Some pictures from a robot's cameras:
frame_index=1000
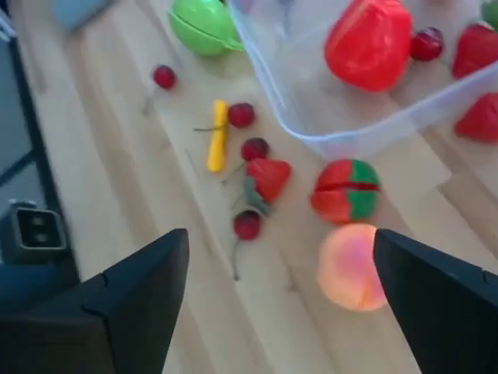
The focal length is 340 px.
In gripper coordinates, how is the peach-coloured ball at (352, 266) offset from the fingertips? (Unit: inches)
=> right by 1.7 in; down by 2.3 in; forward by 2.9 in
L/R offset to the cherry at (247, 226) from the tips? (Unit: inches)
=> left by 0.8 in
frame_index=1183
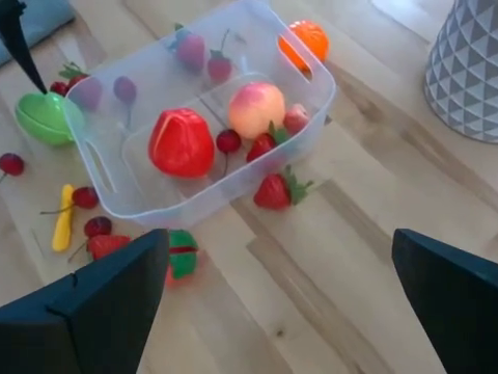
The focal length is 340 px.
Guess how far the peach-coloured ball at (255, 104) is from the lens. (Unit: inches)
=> around 12.0 in
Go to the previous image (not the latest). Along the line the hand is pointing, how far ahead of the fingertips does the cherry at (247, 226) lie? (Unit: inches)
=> around 5.2 in
